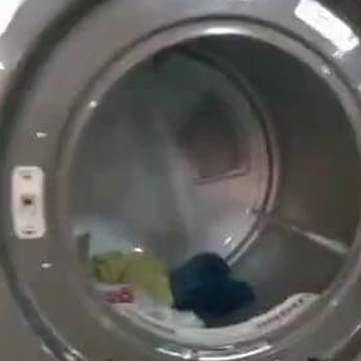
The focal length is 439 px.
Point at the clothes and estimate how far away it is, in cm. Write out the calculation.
Location: (160, 283)
Endpoints: (94, 257), (168, 281)
Apparent size = √((168 − 94)² + (281 − 257)²) = 78 px
Physical size ≈ 3.3 cm
Distance from the camera = focal length × physical size ÷ apparent size = 439 × 3.3 ÷ 78 = 18.6 cm
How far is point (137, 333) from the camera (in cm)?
9.7
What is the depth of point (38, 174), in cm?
8.6
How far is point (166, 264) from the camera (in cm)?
19.6
